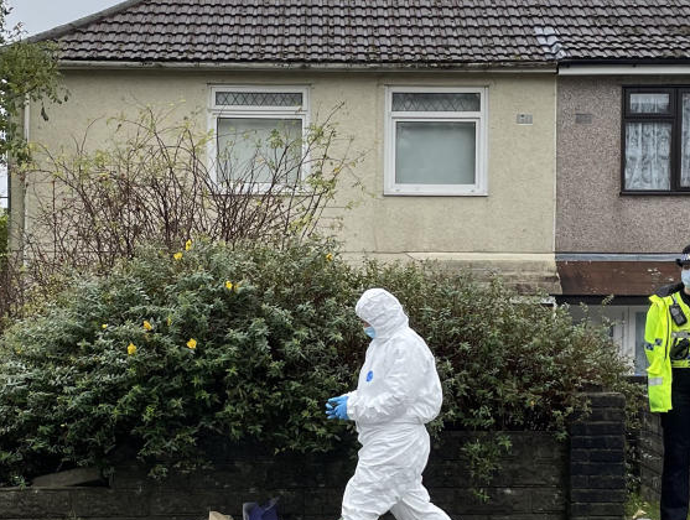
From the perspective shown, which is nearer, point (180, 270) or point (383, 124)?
point (180, 270)

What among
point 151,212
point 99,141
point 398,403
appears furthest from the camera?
point 99,141

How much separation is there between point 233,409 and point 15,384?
140 centimetres

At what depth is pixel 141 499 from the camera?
8.64 meters

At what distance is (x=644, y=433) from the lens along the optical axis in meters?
11.3

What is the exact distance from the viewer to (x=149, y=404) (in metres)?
8.38

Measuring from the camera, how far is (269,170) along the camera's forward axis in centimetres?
1763

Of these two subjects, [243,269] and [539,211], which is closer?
[243,269]

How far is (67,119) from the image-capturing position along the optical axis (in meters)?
18.5

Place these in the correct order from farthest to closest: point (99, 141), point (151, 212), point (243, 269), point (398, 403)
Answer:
point (99, 141) → point (151, 212) → point (243, 269) → point (398, 403)

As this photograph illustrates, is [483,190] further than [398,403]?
Yes

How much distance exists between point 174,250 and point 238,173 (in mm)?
6622

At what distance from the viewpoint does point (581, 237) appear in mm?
19199

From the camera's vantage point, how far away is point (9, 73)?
57.3 feet

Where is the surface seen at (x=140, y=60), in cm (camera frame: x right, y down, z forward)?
(-264, -260, 1832)

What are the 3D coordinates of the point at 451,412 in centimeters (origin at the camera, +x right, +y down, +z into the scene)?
(65, 94, 879)

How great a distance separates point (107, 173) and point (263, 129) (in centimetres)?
610

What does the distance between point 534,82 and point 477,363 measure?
1072cm

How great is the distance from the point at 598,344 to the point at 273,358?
2417 mm

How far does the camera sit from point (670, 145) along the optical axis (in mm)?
19385

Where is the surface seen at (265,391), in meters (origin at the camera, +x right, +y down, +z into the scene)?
(-0.47, 0.79, 8.45)

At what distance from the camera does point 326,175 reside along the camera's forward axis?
18.2m

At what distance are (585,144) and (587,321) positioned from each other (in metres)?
9.36
